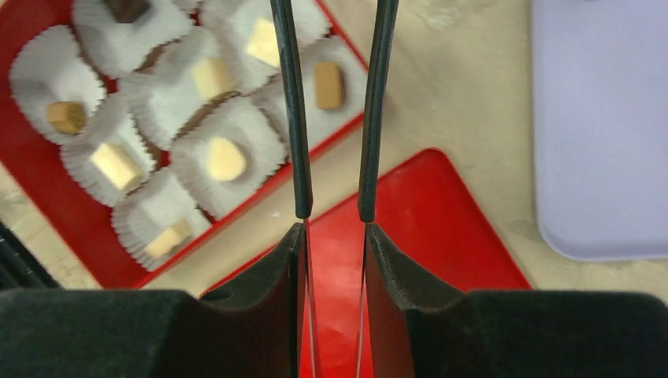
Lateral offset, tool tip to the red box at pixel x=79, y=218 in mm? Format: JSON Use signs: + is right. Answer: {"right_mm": -203}
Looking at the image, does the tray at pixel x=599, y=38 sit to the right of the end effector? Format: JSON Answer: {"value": true}
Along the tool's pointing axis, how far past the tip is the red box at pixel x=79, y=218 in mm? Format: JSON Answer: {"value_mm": 70}
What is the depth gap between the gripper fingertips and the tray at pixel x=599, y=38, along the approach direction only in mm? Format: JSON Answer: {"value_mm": 138}
